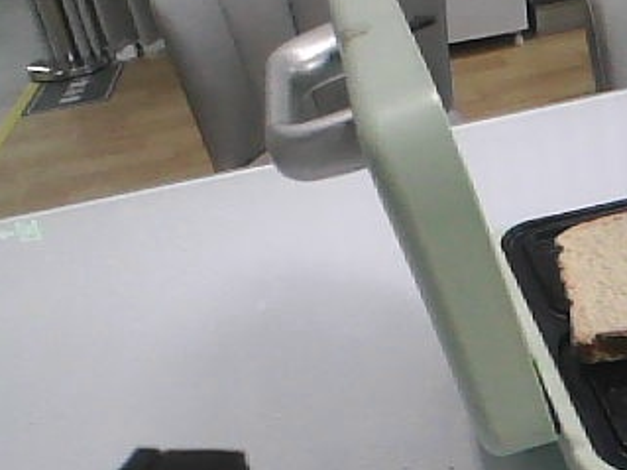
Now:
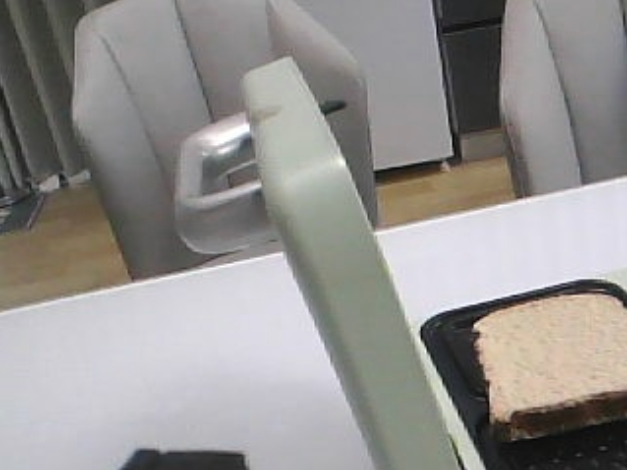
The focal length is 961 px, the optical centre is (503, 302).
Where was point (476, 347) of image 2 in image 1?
[558, 262]
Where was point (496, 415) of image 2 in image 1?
[578, 337]
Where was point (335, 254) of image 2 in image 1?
[427, 192]
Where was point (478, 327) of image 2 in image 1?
[560, 241]
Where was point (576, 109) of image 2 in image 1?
out of view
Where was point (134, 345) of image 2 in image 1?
[219, 239]
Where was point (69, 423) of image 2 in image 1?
[160, 317]
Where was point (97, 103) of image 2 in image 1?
out of view
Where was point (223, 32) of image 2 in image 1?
out of view
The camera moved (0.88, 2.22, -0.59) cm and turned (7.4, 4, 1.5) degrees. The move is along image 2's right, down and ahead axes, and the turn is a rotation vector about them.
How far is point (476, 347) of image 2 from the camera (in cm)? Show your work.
Match in image 1: (558, 262)
Lens distortion: small
Corrected for the turn = (558, 262) rotated by (-7.4, -4, -1.5) degrees = (491, 386)
Disparity in y = 386 - 347 = 39 px
Pixels from centre = 386 - 302 = 84 px
Depth = (focal length * move down - pixels from centre * move ahead) / disparity = (961 * 2.22 - 84 * (-0.59)) / 39 = (2133.42 - (-49.56)) / 39 = 2182.98 / 39 = 56.0 cm
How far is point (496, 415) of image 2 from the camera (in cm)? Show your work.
Match in image 1: (578, 337)
Lens distortion: small
Corrected for the turn = (578, 337) rotated by (-7.4, -4, -1.5) degrees = (514, 461)
Disparity in y = 461 - 415 = 46 px
Pixels from centre = 461 - 302 = 159 px
Depth = (focal length * move down - pixels from centre * move ahead) / disparity = (961 * 2.22 - 159 * (-0.59)) / 46 = (2133.42 - (-93.81)) / 46 = 2227.23 / 46 = 48.4 cm
